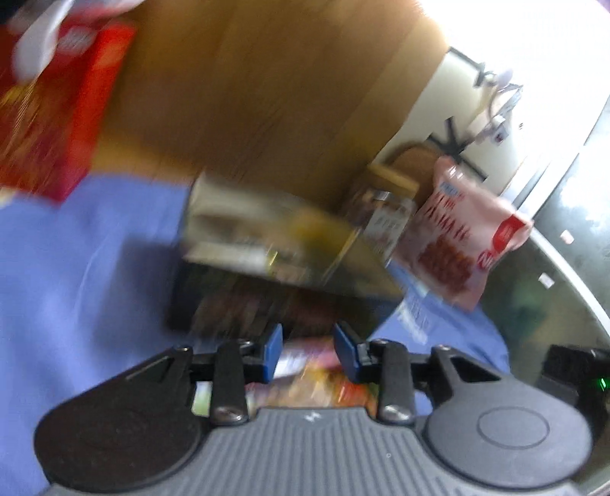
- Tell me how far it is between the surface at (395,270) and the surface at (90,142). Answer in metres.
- 0.515 m
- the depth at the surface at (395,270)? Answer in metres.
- 0.500 m
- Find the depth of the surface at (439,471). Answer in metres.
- 0.039 m
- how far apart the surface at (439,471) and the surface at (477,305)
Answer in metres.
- 0.648 m
